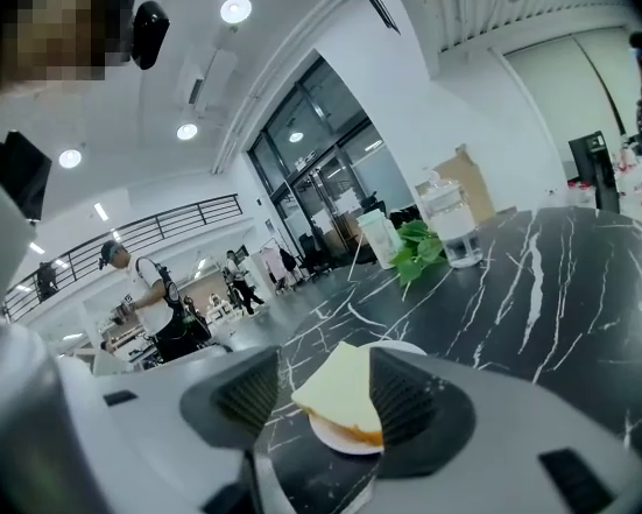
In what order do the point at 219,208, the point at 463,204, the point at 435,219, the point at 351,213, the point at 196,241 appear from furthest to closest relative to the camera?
the point at 219,208 > the point at 196,241 > the point at 351,213 > the point at 435,219 > the point at 463,204

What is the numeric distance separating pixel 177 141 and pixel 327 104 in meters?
4.040

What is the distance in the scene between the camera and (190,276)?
208.18 inches

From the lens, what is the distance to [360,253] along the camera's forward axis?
8.381ft

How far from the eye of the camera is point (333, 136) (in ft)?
10.933

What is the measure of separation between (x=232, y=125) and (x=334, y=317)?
5.412m

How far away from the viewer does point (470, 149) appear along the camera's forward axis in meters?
1.836

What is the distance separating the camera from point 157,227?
12.158ft

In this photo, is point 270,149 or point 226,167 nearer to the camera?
point 270,149

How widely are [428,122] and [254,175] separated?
4465mm

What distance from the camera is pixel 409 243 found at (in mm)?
553

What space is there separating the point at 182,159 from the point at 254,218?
292.4 centimetres

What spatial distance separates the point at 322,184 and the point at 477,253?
13.349 ft

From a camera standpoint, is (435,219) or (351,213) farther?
(351,213)

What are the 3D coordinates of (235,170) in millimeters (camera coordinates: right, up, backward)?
(-2677, 2736, -4974)

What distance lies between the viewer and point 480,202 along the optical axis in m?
1.988

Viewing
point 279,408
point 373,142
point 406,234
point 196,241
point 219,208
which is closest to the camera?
point 279,408

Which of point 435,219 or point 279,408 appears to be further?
point 435,219

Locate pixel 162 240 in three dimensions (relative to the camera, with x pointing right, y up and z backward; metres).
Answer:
(-4.082, 0.447, -3.657)

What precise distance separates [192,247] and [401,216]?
16.520 ft

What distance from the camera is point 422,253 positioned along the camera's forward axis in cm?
40.5

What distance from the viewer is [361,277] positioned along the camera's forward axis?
1.992 ft

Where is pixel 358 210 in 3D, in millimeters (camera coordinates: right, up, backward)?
(808, 1015, -3732)
